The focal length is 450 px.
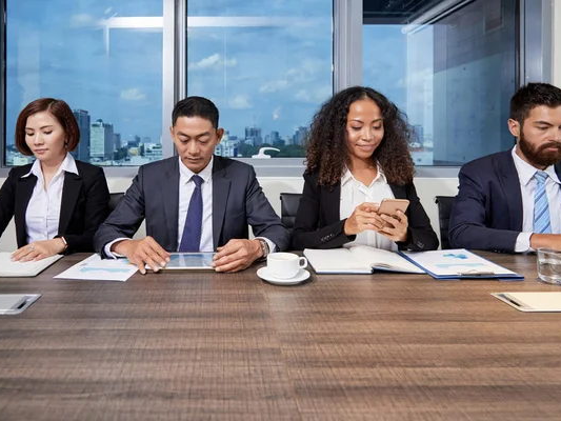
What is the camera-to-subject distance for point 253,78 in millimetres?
3408

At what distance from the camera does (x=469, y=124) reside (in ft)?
11.9

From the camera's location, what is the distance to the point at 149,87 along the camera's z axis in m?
3.35

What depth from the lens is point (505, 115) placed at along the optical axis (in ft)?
11.5

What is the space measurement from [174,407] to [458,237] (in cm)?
161

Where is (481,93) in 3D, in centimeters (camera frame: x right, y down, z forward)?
(161, -94, 362)

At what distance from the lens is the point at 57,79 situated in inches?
133

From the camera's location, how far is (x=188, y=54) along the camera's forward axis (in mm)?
3375

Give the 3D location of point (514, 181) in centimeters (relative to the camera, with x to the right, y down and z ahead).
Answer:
(109, -14, 211)

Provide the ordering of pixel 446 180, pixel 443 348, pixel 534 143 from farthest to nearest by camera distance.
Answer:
pixel 446 180 > pixel 534 143 > pixel 443 348

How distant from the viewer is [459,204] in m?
2.12

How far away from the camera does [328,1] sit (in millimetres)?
3421

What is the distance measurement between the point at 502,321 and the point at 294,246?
110 centimetres

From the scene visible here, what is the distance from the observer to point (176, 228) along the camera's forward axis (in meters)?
2.12

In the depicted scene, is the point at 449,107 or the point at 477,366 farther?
the point at 449,107

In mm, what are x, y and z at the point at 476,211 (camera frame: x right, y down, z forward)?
(892, 2, 2061)

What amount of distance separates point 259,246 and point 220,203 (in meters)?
0.59

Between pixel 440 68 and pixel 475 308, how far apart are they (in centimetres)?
296

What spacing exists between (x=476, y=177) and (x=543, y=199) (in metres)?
0.31

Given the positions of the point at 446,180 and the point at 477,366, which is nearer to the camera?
the point at 477,366

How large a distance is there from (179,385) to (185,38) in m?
3.10

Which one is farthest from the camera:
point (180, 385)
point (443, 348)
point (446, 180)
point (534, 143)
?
point (446, 180)
